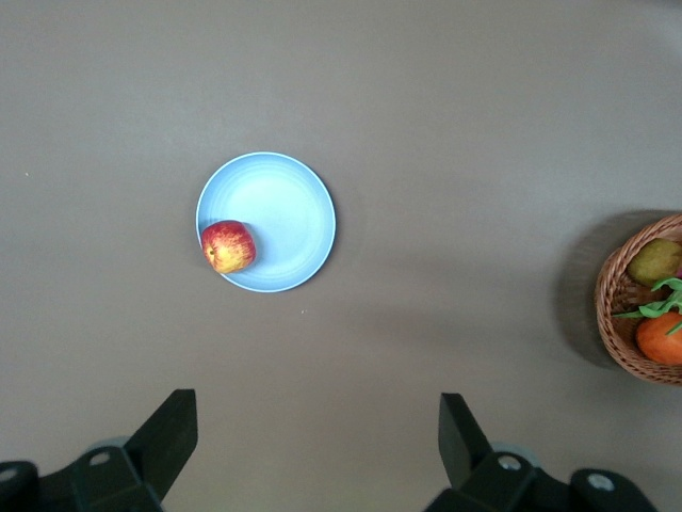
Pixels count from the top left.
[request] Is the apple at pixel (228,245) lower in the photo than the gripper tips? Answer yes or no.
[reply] No
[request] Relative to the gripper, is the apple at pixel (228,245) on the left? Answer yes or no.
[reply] Yes
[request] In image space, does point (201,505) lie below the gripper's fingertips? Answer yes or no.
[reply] Yes
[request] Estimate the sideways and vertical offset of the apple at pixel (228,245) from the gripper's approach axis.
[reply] Left: 5.7 inches, up: 1.9 inches
